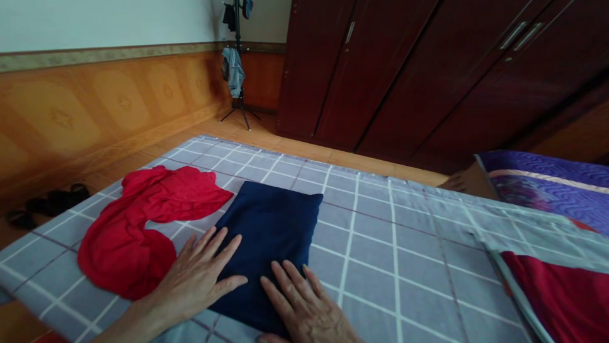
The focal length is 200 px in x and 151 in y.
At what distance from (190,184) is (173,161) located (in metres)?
0.173

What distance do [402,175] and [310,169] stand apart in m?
1.231

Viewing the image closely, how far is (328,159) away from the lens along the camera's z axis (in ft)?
5.634

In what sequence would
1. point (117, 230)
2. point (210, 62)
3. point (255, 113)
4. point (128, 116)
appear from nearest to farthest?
point (117, 230)
point (128, 116)
point (210, 62)
point (255, 113)

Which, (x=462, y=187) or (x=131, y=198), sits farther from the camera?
(x=462, y=187)

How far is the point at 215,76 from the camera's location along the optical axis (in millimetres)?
1658

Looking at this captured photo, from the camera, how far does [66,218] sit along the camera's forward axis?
1.062 ft

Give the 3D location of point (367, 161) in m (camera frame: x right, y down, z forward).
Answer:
(0.493, -0.114, 1.778)

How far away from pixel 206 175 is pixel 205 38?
1.905 m

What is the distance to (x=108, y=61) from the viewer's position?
2.835ft

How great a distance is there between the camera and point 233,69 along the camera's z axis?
4.470 ft

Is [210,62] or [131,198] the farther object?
[210,62]

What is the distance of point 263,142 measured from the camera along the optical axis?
181.1 cm

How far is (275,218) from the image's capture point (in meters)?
0.396

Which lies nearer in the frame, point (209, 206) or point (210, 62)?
point (209, 206)

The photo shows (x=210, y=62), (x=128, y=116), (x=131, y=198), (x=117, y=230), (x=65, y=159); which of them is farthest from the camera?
(x=210, y=62)

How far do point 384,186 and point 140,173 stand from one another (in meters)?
0.584

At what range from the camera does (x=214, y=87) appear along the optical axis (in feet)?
5.684

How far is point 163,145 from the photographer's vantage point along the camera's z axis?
1529mm

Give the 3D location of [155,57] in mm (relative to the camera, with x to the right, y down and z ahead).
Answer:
(-1056, -1080, 1089)

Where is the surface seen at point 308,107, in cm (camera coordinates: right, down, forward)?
(3.2, -67.8, 156.0)

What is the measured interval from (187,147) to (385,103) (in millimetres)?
1354

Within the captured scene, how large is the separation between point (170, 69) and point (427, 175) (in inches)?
87.57
